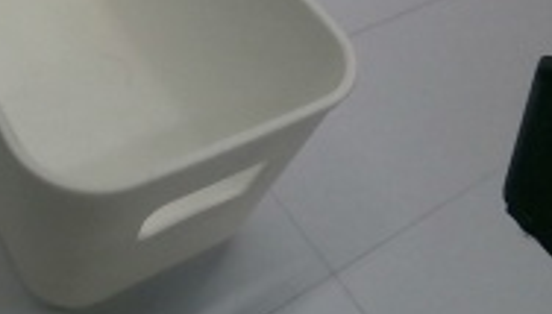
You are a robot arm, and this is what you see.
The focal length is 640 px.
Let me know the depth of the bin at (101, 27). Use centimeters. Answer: 27.9 centimeters
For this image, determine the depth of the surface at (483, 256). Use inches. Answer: 11.0 inches
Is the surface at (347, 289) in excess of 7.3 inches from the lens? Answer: Yes
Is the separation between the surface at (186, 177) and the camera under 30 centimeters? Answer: Yes
